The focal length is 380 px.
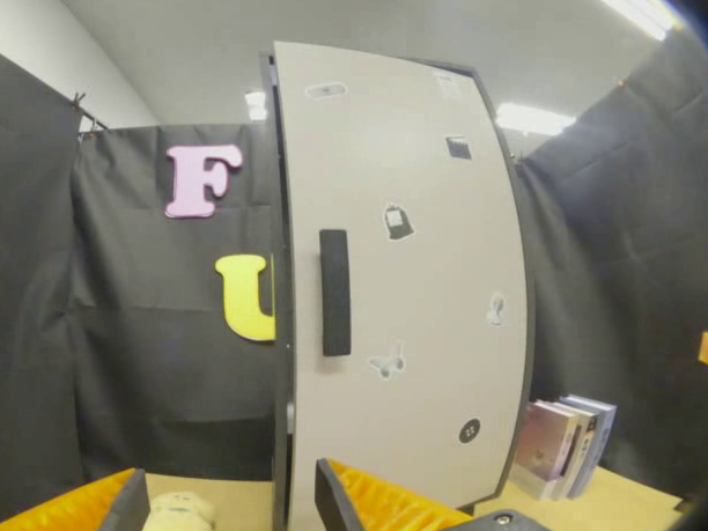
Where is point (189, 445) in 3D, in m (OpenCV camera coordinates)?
(-0.482, 0.671, 0.975)

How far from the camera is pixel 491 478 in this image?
0.502 meters

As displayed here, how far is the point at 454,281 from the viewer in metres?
0.527

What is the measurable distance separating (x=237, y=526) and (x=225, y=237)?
1038 mm

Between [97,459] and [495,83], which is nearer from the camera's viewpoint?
[97,459]

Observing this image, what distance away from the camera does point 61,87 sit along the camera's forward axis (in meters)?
1.349

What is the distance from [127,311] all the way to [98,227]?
0.364 m

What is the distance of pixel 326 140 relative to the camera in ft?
1.663

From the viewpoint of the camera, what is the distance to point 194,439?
3.241 ft

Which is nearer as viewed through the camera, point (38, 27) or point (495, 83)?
point (38, 27)

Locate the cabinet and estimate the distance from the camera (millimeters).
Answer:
(406, 294), 502 millimeters

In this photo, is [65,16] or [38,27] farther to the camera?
[65,16]

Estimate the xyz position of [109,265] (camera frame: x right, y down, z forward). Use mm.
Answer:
(-806, -4, 1037)

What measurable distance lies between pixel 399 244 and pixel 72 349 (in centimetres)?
110.2

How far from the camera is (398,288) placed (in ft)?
1.638

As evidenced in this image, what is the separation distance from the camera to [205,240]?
1222 mm

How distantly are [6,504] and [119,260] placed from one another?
1.000 metres

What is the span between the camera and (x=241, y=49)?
2.268m
